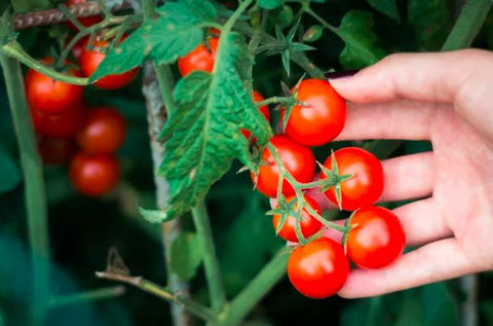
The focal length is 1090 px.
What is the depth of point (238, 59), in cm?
42.0
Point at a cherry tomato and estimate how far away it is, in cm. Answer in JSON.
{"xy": [316, 113], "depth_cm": 45.4}
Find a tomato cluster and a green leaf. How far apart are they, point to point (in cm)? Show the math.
Tomato cluster: at (337, 184), depth ≈ 46.4 cm
Green leaf: at (211, 125), depth ≈ 41.8 cm
Difference across the image ≈ 5.7 cm
Depth difference = 46.4 − 41.8 = 4.6 cm
Total distance = √(difference across the image² + depth difference²) = √(5.7² + 4.6²) = 7.3 cm
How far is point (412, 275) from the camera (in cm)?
51.0
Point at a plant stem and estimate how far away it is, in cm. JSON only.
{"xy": [161, 293], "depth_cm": 51.8}
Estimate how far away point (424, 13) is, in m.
0.518
